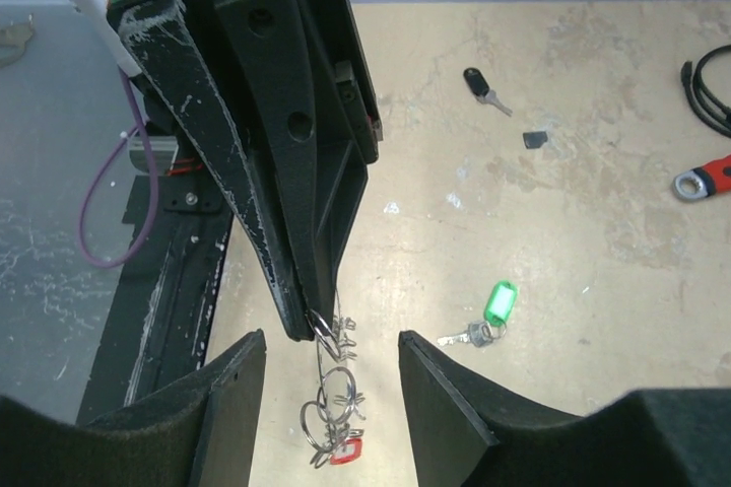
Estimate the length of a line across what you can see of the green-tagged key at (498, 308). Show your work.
Actual size ~ 4.7 cm
Opposite edges: (492, 324), (509, 282)
Size in pixels = sqrt((509 - 492)**2 + (324 - 282)**2) = 45 px
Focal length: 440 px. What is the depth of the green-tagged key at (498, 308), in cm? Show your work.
Depth = focal length * actual size / size in pixels = 440 * 4.7 / 45 = 46.0 cm
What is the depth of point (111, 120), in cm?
57.6
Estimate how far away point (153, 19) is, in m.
0.125
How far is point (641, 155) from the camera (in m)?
0.495
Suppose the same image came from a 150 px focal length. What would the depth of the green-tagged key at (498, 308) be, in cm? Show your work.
Depth = focal length * actual size / size in pixels = 150 * 4.7 / 45 = 15.7 cm
